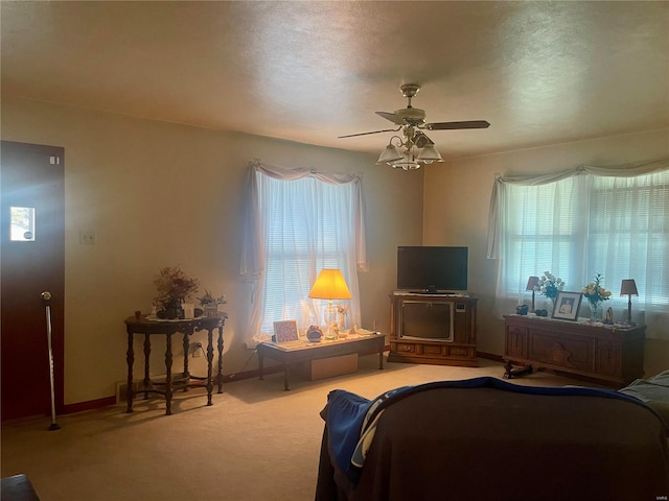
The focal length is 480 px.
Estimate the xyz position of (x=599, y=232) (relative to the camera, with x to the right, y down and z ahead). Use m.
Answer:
(2.69, -0.19, 4.88)

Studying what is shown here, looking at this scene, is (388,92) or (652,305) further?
(652,305)

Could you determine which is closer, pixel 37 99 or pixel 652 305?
pixel 37 99

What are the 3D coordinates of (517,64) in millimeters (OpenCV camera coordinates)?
(1098, -1117, 2877)

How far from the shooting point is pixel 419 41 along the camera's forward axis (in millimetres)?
2535

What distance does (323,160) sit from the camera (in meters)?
5.46

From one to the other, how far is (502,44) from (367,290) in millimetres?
3786

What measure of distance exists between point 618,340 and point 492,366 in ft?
5.05

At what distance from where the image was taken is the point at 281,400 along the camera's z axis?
423 cm

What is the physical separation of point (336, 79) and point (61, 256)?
253cm

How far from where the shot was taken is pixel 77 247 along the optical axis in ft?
12.7

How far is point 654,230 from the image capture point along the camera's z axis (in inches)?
177

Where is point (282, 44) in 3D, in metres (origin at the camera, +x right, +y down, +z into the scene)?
(-0.28, -1.11, 2.58)

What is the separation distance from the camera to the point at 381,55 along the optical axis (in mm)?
2734

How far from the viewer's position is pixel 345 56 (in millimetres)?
2752

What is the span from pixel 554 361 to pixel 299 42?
3.87 meters

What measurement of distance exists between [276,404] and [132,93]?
107 inches

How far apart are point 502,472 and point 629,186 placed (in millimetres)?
4180

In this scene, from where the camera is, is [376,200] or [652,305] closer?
[652,305]

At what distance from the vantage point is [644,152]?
181 inches

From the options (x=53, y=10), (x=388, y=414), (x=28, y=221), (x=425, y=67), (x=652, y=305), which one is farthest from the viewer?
(x=652, y=305)

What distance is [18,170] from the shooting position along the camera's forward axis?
141 inches

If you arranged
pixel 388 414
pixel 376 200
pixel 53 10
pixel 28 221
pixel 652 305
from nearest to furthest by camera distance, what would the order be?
pixel 388 414, pixel 53 10, pixel 28 221, pixel 652 305, pixel 376 200
